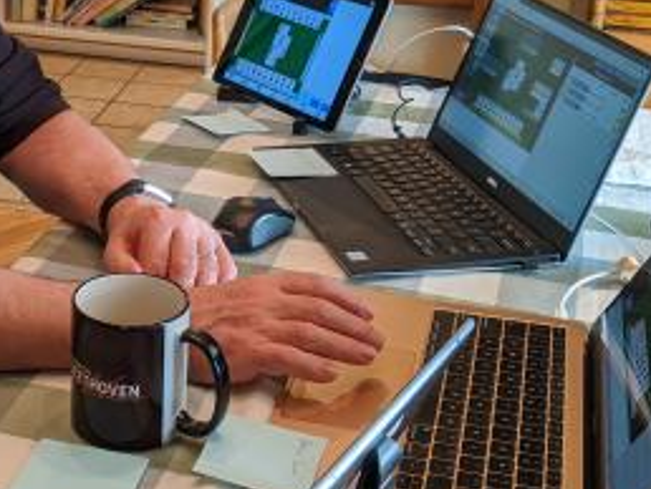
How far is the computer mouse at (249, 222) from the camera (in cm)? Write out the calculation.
Endpoints: (212, 222), (295, 222)
Actual size ≈ 8.8 cm
Size in pixels = 295 - 212 = 83 px
Focal length ≈ 1230 px
Depth = focal length · actual size / size in pixels = 1230 · 8.8 / 83 = 130.4 cm
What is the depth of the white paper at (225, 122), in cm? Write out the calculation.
Endpoints: (182, 116), (268, 131)
Actual size ≈ 11.5 cm
Size in pixels = √((268 - 182)² + (131 - 116)²) = 87 px
Depth = focal length · actual size / size in pixels = 1230 · 11.5 / 87 = 162.6 cm
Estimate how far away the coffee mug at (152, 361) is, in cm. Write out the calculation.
Endpoints: (148, 275), (148, 452)
Actual size ≈ 13.0 cm
Size in pixels = 452 - 275 = 177 px
Depth = focal length · actual size / size in pixels = 1230 · 13.0 / 177 = 90.3 cm
